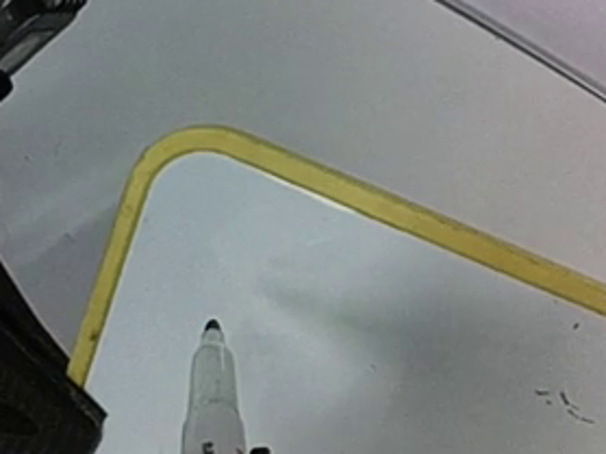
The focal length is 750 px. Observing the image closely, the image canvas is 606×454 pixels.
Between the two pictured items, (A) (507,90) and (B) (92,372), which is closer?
(B) (92,372)

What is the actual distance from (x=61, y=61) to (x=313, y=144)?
6.80 inches

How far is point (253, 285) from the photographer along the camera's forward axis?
0.569 ft

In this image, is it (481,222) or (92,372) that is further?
(481,222)

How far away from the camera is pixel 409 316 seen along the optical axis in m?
0.165

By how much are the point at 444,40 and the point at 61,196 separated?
0.990 feet

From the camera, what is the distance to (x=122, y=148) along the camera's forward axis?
0.424 meters

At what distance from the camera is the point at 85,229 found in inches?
15.13

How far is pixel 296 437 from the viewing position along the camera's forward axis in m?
0.180

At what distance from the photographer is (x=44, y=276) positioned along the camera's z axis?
36.2 centimetres

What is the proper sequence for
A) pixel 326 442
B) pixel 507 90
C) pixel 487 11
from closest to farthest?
pixel 326 442, pixel 507 90, pixel 487 11

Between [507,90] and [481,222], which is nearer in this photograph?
[481,222]

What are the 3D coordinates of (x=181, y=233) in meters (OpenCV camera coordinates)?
(-0.029, 0.002, 0.175)

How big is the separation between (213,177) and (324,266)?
0.032 m

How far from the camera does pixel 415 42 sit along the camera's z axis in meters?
0.529

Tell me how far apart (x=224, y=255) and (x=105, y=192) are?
0.810 ft

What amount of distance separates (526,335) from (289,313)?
5.4 centimetres

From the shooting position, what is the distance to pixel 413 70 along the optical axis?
0.508 metres

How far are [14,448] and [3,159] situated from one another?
0.258 meters

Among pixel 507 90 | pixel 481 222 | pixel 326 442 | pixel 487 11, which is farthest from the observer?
pixel 487 11

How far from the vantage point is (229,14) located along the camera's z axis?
0.516 metres

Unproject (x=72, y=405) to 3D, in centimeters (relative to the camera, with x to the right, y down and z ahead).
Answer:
(-5.8, 4.7, 18.4)

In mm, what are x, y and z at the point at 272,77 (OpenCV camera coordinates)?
(-19, -97, 480)
